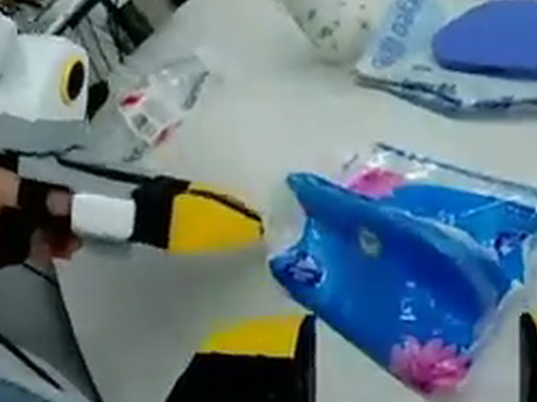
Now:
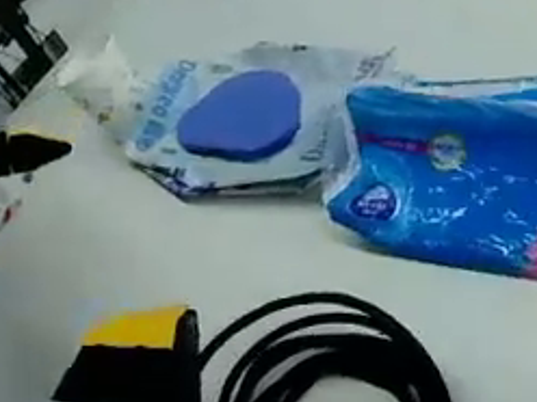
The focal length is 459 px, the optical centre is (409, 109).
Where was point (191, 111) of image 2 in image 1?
[443, 31]
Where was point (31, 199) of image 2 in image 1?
[200, 120]
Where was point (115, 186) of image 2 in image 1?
[344, 105]
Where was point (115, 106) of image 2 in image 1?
[342, 22]
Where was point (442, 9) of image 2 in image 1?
out of view
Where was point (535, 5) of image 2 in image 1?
out of view
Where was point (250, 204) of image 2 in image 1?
out of view
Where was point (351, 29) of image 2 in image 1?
out of view
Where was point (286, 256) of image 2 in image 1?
out of view
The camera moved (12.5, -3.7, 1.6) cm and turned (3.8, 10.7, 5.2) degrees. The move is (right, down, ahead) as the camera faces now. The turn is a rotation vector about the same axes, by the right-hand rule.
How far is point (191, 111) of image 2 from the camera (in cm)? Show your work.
Same point in image 1: (443, 31)
Lens distortion: too large to triangulate
Depth ~ 31.7 cm
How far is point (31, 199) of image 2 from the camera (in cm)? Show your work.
Same point in image 1: (200, 120)
Lens distortion: too large to triangulate
Depth ~ 35.4 cm
